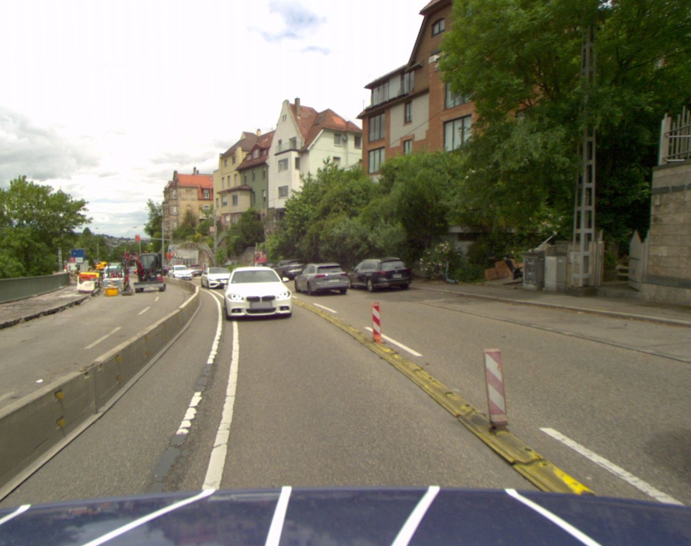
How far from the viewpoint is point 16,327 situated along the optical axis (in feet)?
40.5

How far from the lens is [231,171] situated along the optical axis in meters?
72.3

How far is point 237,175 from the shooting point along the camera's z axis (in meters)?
70.6

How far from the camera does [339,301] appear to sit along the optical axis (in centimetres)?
1770

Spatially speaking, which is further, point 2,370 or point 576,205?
point 576,205

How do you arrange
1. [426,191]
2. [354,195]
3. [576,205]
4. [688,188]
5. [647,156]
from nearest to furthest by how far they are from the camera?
1. [688,188]
2. [647,156]
3. [576,205]
4. [426,191]
5. [354,195]

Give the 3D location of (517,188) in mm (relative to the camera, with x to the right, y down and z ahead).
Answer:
(5216, -2643, 14421)

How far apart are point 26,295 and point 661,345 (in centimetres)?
2430

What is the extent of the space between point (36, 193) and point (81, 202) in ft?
12.1

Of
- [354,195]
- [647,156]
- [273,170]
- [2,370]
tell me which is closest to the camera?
[2,370]

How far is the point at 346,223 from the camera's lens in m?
28.9

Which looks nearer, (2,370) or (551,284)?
(2,370)

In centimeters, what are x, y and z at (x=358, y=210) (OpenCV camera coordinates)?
(69, -468, 3323)

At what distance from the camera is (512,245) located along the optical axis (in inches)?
866

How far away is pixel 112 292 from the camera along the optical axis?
23103 millimetres

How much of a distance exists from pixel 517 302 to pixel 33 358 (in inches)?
506

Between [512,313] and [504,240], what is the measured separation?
1020 cm

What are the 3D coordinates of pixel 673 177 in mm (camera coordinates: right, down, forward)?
(7600, -2253, 11438)

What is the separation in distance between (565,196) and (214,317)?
10871 mm

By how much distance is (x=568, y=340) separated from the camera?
28.9ft

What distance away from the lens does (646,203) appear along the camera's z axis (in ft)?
47.1

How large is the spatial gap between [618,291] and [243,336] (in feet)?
34.8
